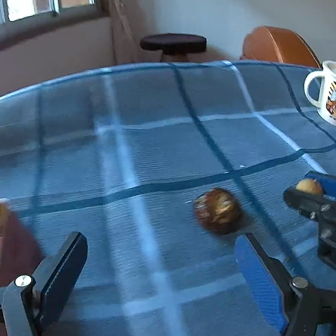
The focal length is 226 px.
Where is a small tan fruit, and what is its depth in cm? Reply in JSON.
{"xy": [309, 185], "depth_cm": 15.2}
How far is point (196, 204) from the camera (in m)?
0.181
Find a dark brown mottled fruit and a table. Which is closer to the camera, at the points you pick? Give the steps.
Dark brown mottled fruit: pixel (217, 210), depth ~ 16.7 cm
Table: pixel (158, 127), depth ~ 28.1 cm
Compare the depths: 16.7 < 28.1
Closer to the camera: dark brown mottled fruit
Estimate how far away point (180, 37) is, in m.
1.857
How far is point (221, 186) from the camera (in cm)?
21.4
